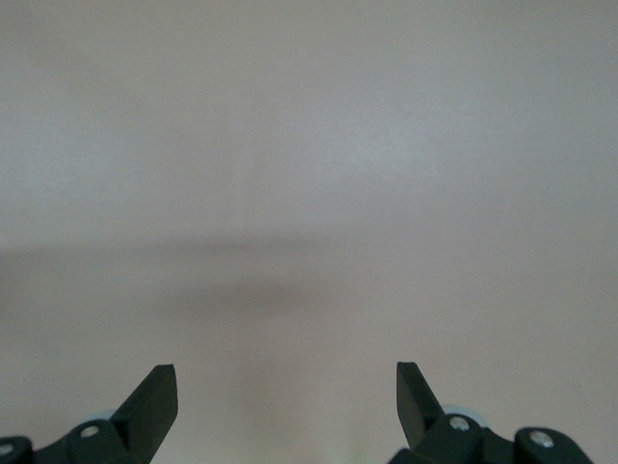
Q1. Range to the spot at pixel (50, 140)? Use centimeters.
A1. Looks like 62.2 centimeters.

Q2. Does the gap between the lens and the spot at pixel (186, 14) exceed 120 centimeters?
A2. no

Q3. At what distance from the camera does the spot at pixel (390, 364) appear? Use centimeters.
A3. About 64.8 centimeters from the camera.

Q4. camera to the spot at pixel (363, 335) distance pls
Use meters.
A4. 0.643 meters from the camera.

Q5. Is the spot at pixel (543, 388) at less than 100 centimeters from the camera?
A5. yes

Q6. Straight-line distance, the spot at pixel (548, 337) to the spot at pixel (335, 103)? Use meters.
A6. It comes to 0.529 meters.

